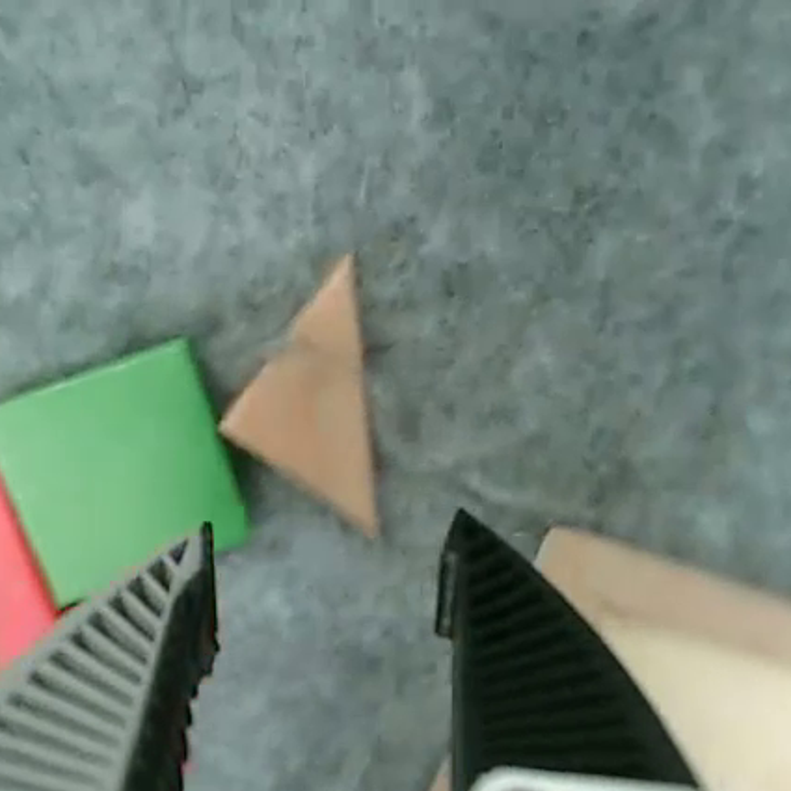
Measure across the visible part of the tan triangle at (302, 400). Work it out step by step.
Real size: about 2.5 cm
Edge pixels: (227, 407), (364, 395)
Size in the image = sqrt((364 - 227)^2 + (407 - 395)^2) = 138 px
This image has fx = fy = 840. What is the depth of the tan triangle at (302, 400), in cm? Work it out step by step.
Depth = focal length * real size / size in the image = 840 * 2.5 / 138 = 15.2 cm
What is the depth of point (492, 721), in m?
0.088
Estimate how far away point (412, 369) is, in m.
0.151
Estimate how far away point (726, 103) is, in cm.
14.6
